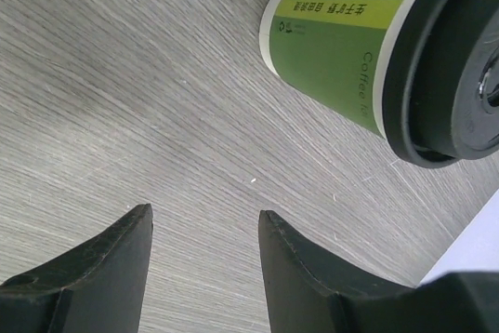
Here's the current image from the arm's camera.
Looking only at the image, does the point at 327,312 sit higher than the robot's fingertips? no
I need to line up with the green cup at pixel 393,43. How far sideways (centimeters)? right: 6.6 centimeters
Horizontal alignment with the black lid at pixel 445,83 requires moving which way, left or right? right
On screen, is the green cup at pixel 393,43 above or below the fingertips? above
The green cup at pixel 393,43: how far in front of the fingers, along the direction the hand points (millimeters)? 34 millimeters
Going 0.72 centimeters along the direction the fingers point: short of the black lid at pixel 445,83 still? yes
